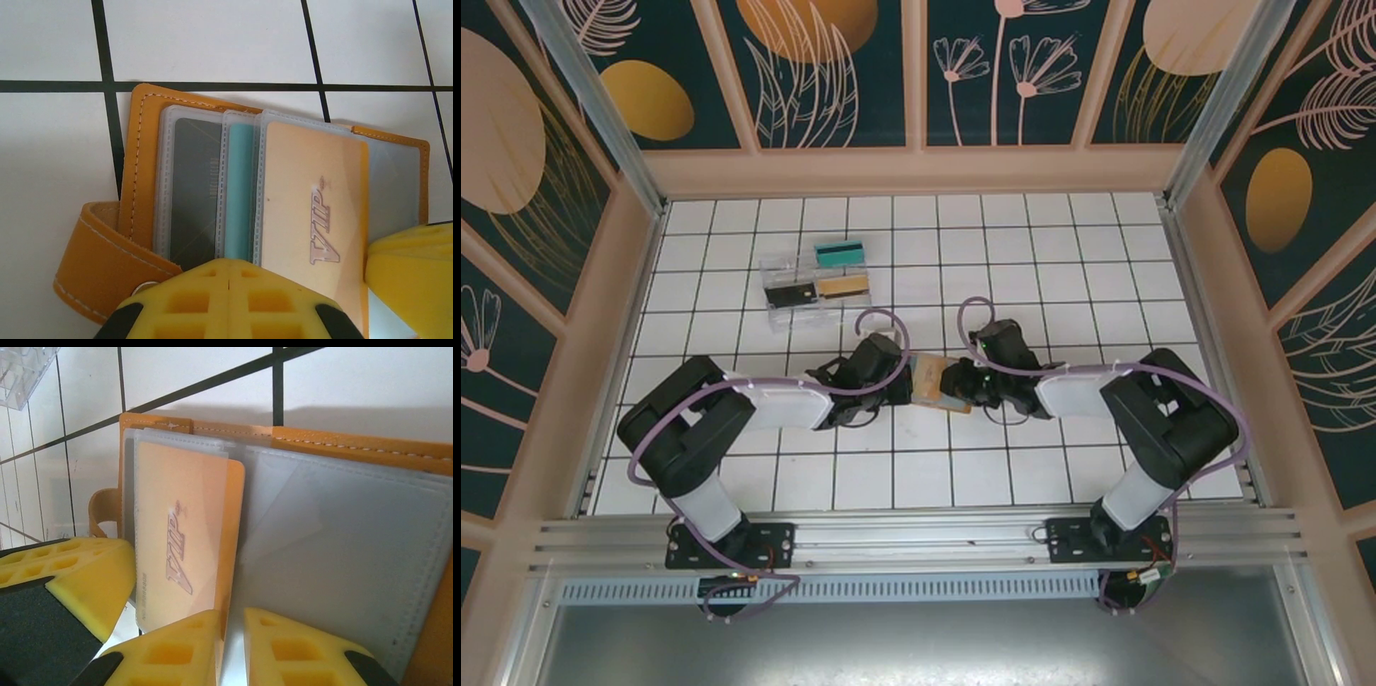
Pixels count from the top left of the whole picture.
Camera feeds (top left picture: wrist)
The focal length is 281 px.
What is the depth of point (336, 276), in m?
0.11
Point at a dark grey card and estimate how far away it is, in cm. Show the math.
Position in the image: (195, 190)
Edges: (172, 193), (217, 196)
Span in pixels = √((217 − 172)² + (196 − 193)²) = 45 px
Real span ≈ 1.6 cm
Distance from the camera = focal length × real span / span in pixels = 281 × 1.6 / 45 = 10.0 cm
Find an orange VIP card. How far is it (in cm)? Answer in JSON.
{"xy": [311, 212], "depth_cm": 10.6}
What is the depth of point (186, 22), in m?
0.11
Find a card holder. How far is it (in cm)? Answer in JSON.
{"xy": [142, 141], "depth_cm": 9.7}
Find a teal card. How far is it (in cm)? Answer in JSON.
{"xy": [241, 190], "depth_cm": 10.4}
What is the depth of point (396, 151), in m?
0.14
